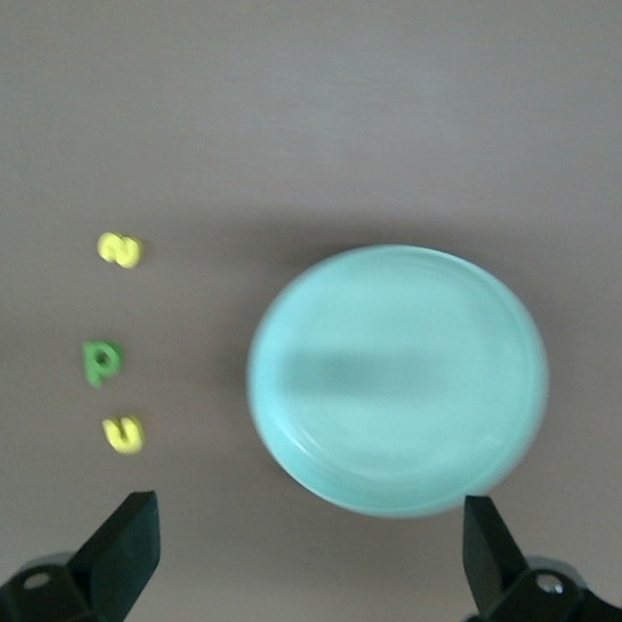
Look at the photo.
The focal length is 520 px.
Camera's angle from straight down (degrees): 15
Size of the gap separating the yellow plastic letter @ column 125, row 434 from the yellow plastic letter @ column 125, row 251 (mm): 112
